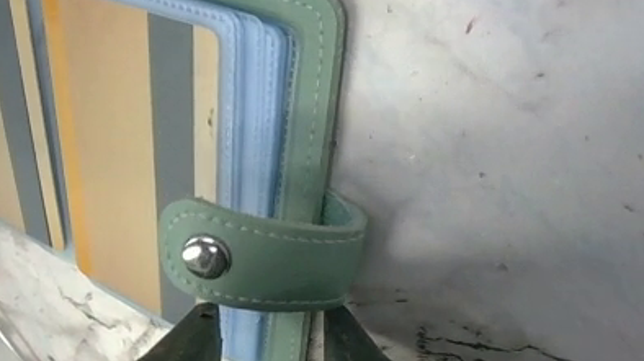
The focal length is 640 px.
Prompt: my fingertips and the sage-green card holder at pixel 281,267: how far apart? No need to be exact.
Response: 0.03 metres

